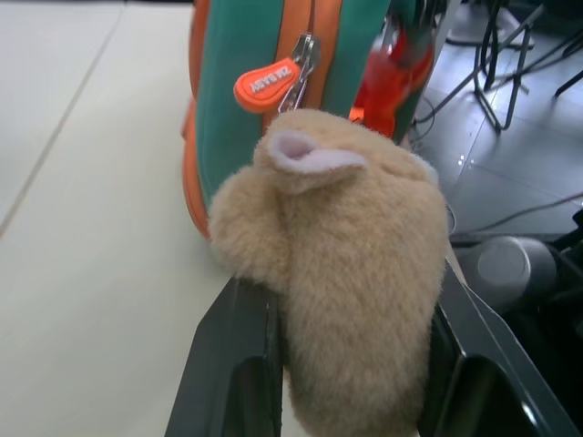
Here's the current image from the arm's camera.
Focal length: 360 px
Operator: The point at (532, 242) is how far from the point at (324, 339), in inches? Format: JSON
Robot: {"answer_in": 19.6}
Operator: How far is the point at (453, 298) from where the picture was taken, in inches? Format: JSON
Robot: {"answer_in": 2.6}
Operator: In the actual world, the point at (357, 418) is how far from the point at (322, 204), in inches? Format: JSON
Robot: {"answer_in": 1.5}
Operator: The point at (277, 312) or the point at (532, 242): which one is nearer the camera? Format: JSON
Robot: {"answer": "point at (277, 312)"}
